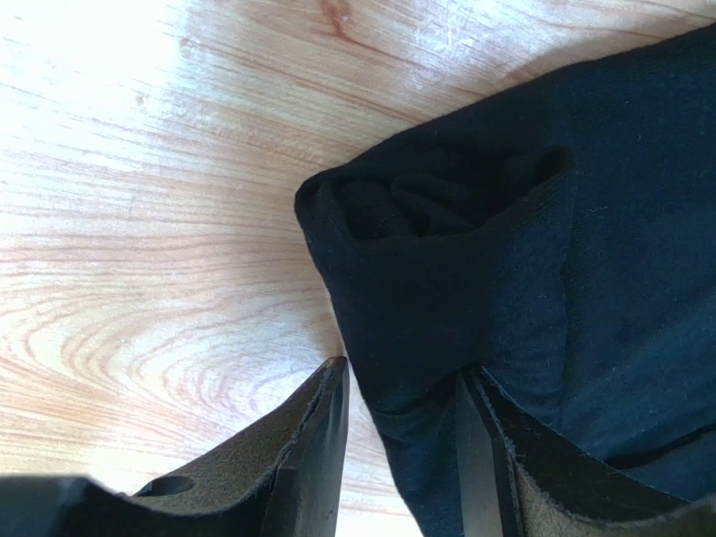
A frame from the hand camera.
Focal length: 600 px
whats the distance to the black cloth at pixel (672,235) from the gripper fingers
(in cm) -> 7.3 centimeters
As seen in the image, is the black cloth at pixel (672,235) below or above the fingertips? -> above
